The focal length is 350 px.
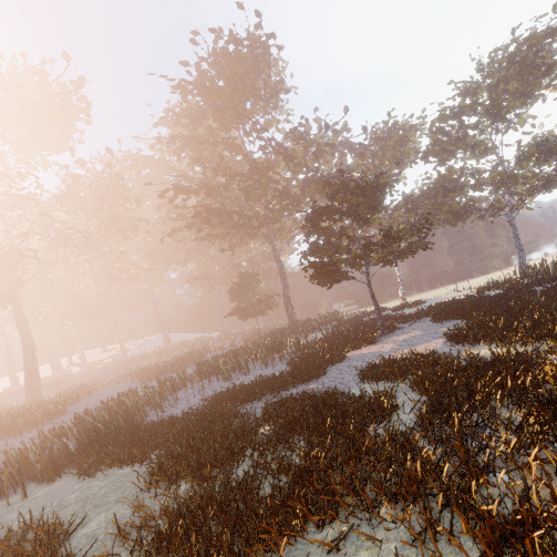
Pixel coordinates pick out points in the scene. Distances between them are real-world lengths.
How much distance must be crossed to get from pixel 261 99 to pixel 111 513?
3355 cm

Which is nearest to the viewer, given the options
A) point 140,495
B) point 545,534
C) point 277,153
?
point 545,534

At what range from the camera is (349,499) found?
5.09 meters

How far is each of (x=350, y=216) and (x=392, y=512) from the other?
14.3 meters

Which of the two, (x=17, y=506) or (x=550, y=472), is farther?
(x=17, y=506)

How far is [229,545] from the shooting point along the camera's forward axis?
4.65 metres

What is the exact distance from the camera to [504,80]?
1118 inches

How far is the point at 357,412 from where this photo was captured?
826 cm

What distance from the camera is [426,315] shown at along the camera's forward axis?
20142 mm

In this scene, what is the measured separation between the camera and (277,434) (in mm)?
8037

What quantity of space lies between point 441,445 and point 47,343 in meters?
68.6

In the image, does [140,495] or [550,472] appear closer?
[550,472]

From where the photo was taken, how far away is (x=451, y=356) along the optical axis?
9940 mm

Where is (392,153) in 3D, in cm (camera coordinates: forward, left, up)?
(3760, -1228, 1329)

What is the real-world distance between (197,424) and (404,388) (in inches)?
242

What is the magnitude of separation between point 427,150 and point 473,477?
36.6 metres

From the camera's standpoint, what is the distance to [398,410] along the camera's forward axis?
7.89 meters

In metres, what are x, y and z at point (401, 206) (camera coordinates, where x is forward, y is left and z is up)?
(35.47, -12.56, 7.24)

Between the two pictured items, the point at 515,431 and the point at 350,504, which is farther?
the point at 515,431

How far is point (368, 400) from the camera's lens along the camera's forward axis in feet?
28.1

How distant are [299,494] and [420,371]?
17.1 ft

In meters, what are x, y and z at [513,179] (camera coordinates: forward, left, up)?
(27.56, -18.91, 7.88)

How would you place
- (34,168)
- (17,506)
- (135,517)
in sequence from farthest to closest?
1. (34,168)
2. (17,506)
3. (135,517)
